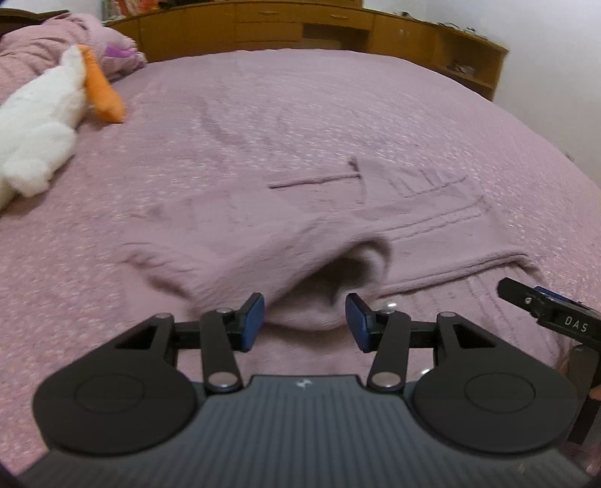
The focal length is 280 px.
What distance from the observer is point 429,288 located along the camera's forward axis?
0.232 m

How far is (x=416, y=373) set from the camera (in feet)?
0.559

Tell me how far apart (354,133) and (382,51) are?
7.674 feet

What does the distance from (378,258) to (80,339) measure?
0.261 m

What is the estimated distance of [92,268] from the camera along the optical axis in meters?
0.233

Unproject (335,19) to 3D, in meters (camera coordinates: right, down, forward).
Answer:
(0.278, -1.872, 1.891)

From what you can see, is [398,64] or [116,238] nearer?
[116,238]

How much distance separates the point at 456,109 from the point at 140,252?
0.889 metres

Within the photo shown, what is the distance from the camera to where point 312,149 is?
0.420 m

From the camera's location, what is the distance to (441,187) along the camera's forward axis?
34.6cm

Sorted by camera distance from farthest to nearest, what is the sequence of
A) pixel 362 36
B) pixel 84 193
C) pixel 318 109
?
pixel 362 36
pixel 318 109
pixel 84 193

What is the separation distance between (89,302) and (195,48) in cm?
230.4

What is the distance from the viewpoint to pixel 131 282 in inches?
8.46

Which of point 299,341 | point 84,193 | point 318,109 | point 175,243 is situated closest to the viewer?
point 299,341

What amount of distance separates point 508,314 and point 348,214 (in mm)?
205

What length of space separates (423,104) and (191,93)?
25.20 inches

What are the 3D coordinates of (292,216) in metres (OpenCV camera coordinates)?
(-0.012, -0.019, 0.291)

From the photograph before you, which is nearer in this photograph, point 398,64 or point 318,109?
point 318,109

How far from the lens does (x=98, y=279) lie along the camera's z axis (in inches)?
8.87

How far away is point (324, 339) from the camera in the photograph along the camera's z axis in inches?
7.68

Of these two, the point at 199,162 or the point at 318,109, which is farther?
the point at 318,109

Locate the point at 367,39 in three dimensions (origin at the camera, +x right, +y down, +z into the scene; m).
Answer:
(0.594, -1.803, 2.080)

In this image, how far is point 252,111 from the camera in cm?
52.6
